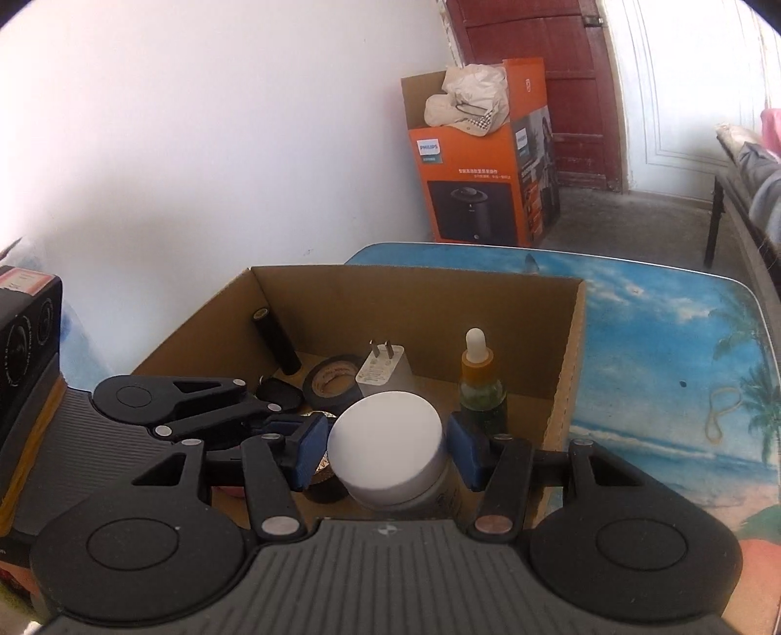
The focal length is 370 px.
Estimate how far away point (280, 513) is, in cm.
6.0
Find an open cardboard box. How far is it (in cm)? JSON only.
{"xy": [419, 288], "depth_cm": 25.5}
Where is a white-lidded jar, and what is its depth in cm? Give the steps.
Location: (388, 450)
Edge pixels: (336, 475), (446, 447)
Size in the image = √((446 − 336)² + (475 − 447)²) = 114 px
Actual size ≈ 4.1 cm
Depth = focal length × actual size / size in the image = 370 × 4.1 / 114 = 13.3 cm
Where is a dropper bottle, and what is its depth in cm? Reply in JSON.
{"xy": [480, 381], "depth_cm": 20.8}
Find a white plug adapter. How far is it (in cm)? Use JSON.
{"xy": [385, 369], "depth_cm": 26.8}
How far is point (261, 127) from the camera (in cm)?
85.5
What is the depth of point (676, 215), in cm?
120.6
